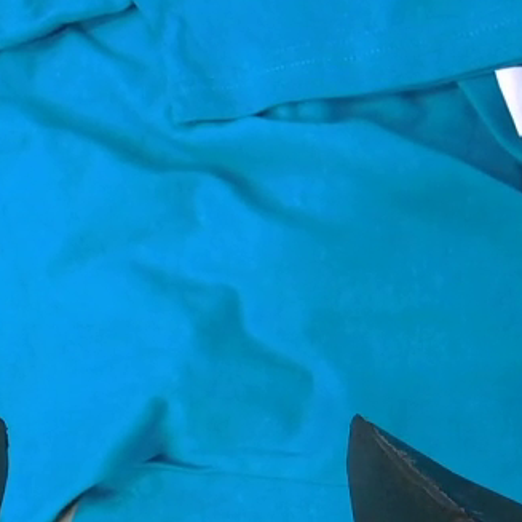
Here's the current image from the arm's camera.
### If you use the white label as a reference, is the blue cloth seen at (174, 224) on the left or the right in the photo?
left

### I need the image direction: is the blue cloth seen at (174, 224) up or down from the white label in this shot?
down

